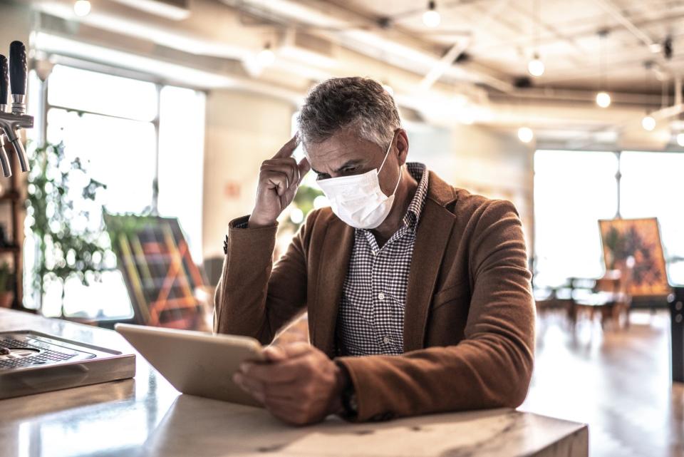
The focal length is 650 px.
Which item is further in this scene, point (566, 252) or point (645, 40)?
point (566, 252)

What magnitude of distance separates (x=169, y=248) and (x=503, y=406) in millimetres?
6330

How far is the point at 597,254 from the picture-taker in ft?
46.0

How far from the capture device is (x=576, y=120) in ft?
38.4

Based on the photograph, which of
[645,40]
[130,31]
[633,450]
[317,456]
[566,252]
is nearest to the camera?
[317,456]

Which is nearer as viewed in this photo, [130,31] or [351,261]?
[351,261]

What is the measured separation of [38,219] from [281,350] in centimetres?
529

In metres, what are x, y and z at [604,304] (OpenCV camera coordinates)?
(4.24, 1.23, 10.43)

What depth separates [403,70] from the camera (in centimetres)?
985

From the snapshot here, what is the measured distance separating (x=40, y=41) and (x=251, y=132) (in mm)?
3687

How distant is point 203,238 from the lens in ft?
30.9

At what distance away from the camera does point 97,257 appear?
6262 mm

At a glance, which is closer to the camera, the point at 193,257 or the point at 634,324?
the point at 193,257

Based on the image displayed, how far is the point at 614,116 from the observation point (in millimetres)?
11883

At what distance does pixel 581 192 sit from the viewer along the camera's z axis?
1397 centimetres

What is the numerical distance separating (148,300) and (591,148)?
10794 millimetres

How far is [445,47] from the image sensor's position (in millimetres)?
9797

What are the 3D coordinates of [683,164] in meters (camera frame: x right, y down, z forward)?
(7.42, -1.39, 14.01)

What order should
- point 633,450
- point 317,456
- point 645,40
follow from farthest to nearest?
point 645,40 > point 633,450 > point 317,456

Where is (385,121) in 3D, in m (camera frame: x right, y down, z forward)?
(0.12, -0.30, 1.84)

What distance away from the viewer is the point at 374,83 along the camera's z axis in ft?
5.98

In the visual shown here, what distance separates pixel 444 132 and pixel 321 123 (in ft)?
35.2

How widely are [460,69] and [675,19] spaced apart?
121 inches
